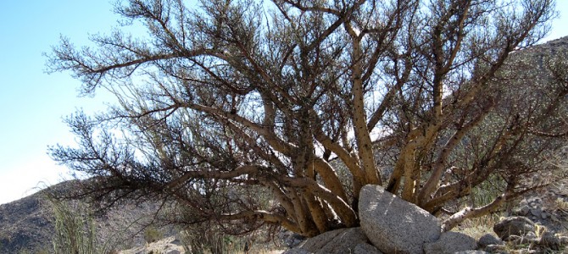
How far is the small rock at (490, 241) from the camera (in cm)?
747.9
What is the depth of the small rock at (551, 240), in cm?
672.7
